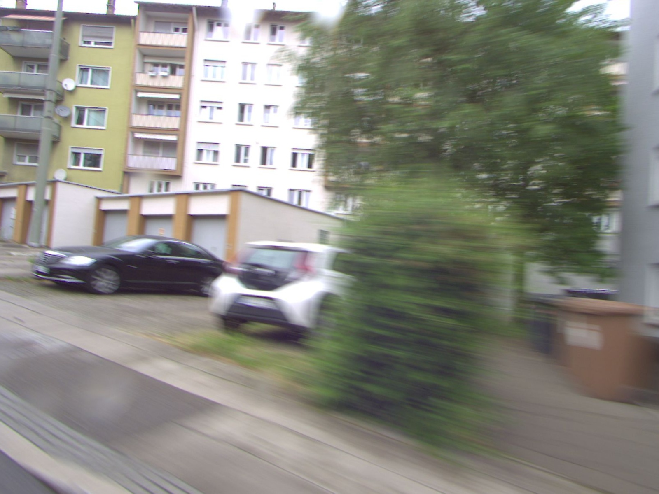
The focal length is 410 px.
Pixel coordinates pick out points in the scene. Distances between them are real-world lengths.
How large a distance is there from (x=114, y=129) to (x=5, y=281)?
884 inches

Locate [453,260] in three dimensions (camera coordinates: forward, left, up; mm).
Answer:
(3272, -1013, -110)

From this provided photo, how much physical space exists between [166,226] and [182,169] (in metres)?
10.7

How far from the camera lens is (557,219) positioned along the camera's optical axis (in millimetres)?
9218

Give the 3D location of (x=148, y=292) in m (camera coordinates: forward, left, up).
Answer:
(11.16, 4.90, -1.19)

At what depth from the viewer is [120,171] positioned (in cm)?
2839

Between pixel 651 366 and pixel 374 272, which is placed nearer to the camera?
pixel 374 272

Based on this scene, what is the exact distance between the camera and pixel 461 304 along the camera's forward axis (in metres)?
3.23

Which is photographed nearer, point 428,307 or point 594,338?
point 428,307

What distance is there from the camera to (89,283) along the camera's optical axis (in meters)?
8.93

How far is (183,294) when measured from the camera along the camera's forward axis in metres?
12.0

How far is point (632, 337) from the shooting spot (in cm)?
430

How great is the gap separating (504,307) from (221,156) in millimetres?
26846

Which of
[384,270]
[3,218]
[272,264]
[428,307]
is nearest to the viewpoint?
[428,307]

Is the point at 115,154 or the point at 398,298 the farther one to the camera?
the point at 115,154

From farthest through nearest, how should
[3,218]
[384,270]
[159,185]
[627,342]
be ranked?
[159,185]
[3,218]
[627,342]
[384,270]

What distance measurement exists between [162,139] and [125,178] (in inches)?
138

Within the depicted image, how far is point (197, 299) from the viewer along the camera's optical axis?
10883 millimetres

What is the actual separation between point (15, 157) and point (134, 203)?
16086 millimetres

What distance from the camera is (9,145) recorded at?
95.0 ft

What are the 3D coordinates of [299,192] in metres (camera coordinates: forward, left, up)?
(27.72, 2.01, 3.56)

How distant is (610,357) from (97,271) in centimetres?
944

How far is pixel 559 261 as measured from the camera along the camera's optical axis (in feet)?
30.4
